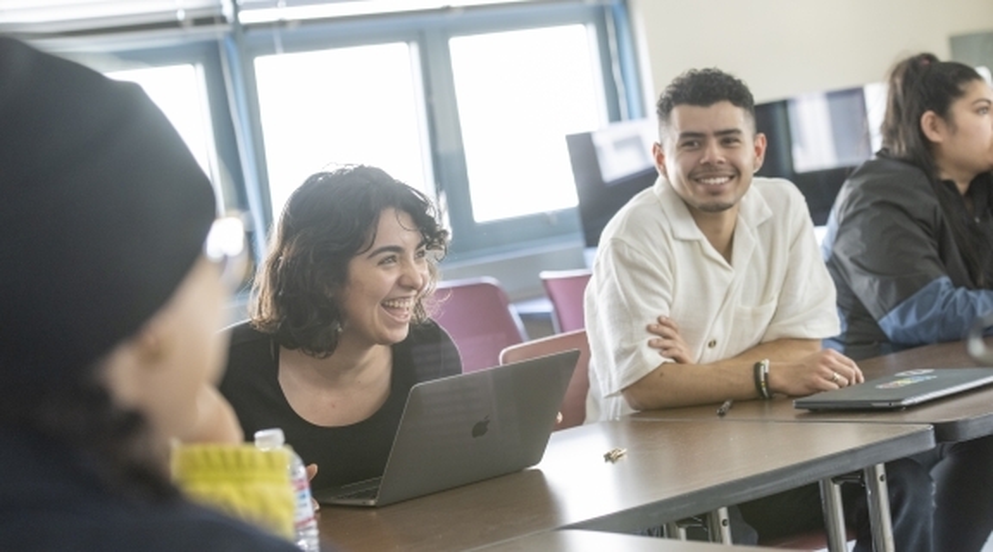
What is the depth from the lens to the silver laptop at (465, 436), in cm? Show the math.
Edges: (319, 501), (579, 352)
True size across the line of sight: about 43.7 cm
Size in pixels = sqrt((579 - 319)^2 + (501 - 352)^2) = 300 px
Focal length: about 1320 px
Distance = focal length * true size / size in pixels = 1320 * 43.7 / 300 = 192.3 cm
